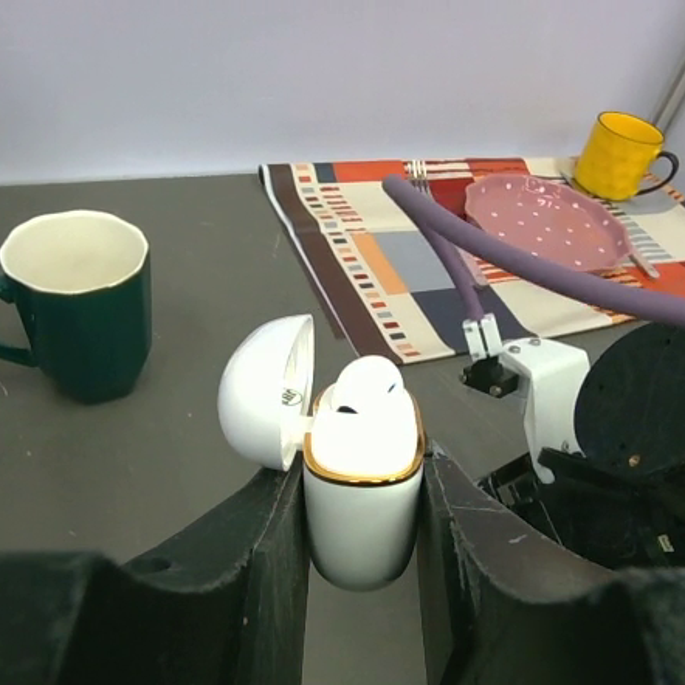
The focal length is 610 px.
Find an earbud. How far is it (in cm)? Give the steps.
Pixel: (371, 383)
Opposite edges: (334, 389), (402, 379)
Size in pixels = sqrt((402 - 334)^2 + (389 - 379)^2) = 69 px
Real size: about 1.5 cm
Depth = focal length * real size / size in pixels = 610 * 1.5 / 69 = 13.3 cm
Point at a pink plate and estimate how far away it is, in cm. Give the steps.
Pixel: (549, 220)
Opposite edges: (466, 189), (629, 249)
Size in pixels = sqrt((629 - 466)^2 + (249 - 189)^2) = 174 px
Real size: about 19.9 cm
Depth = focal length * real size / size in pixels = 610 * 19.9 / 174 = 69.8 cm
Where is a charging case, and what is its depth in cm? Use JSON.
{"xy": [363, 457], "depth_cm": 10.7}
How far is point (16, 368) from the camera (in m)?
0.434
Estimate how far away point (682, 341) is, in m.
0.189
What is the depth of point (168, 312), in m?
0.504
